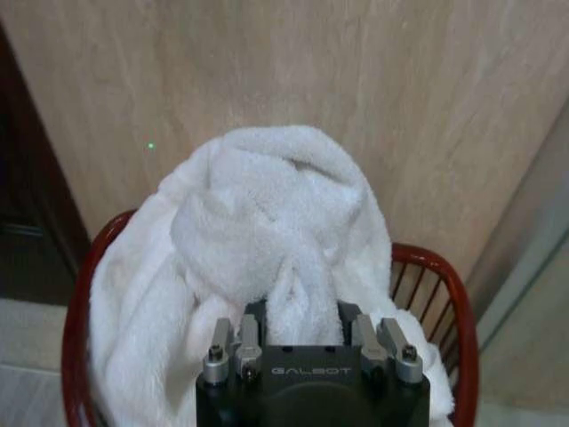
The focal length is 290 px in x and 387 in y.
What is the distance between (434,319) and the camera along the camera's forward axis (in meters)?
0.361

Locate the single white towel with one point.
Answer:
(258,240)

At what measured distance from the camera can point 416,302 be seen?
357 millimetres

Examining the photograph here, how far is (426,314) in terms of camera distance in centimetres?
36.1
